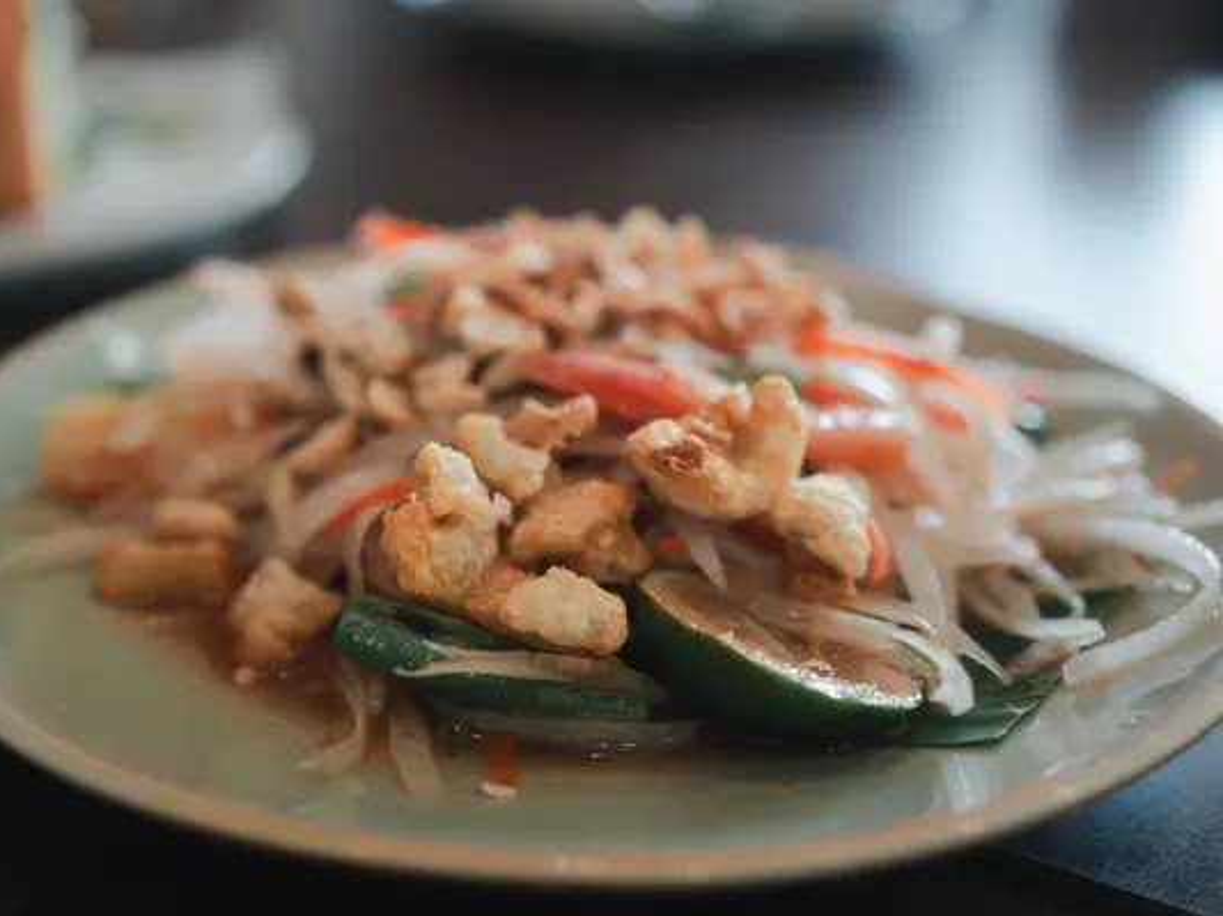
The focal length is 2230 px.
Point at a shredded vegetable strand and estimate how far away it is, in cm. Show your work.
Position in the image: (414, 751)
Edge pixels: (398, 694), (427, 800)
Size in pixels = √((427 - 398)² + (800 - 694)²) = 110 px
Actual size ≈ 2.0 cm
Depth = focal length × actual size / size in pixels = 2230 × 2.0 / 110 = 40.5 cm
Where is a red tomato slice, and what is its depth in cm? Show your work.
Position in the image: (616, 384)
Edge pixels: (524, 361), (700, 405)
Size in pixels = √((700 - 524)² + (405 - 361)²) = 181 px
Actual size ≈ 3.8 cm
Depth = focal length × actual size / size in pixels = 2230 × 3.8 / 181 = 46.8 cm
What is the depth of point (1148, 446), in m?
0.502
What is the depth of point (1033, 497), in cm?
48.3
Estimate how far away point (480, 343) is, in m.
0.486
